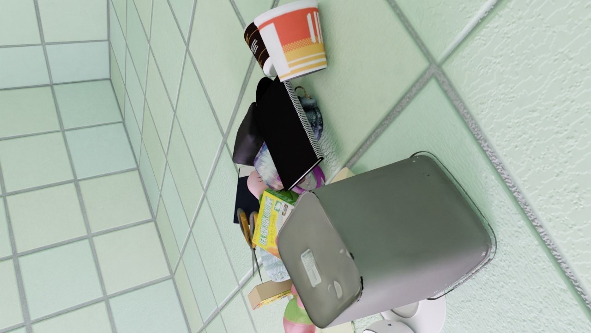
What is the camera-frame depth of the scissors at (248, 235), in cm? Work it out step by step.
Edges: (257, 212), (261, 282)
Real size across the line of sight ≈ 18.6 cm
Apparent size = √((261 − 257)² + (282 − 212)²) = 70 px
Focal length ≈ 420 px
Depth = focal length × real size / apparent size = 420 × 18.6 / 70 = 111.6 cm
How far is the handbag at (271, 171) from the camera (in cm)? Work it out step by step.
Edges: (256, 156), (324, 184)
Real size across the line of sight ≈ 16.4 cm
Apparent size = √((324 − 256)² + (184 − 156)²) = 74 px
Depth = focal length × real size / apparent size = 420 × 16.4 / 74 = 93.1 cm
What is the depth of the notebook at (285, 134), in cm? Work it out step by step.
Edges: (262, 78), (302, 180)
Real size across the line of sight ≈ 22.7 cm
Apparent size = √((302 − 262)² + (180 − 78)²) = 110 px
Depth = focal length × real size / apparent size = 420 × 22.7 / 110 = 86.7 cm
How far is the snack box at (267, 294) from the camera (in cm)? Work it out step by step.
Edges: (248, 300), (292, 283)
Real size across the line of sight ≈ 12.2 cm
Apparent size = √((292 − 248)² + (300 − 283)²) = 47 px
Depth = focal length × real size / apparent size = 420 × 12.2 / 47 = 109.0 cm
